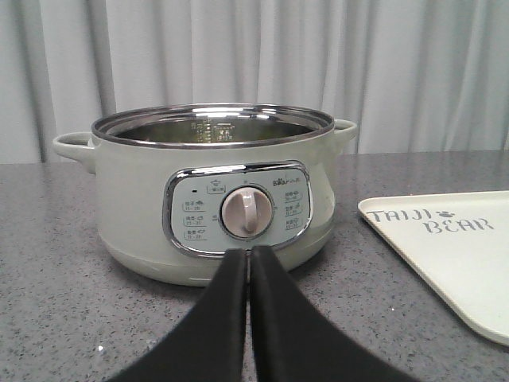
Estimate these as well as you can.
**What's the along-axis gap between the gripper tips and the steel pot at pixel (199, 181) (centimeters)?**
~16.7 cm

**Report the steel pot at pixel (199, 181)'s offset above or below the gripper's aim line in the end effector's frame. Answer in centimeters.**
Down: 3.9 cm

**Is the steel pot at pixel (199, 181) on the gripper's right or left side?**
Left

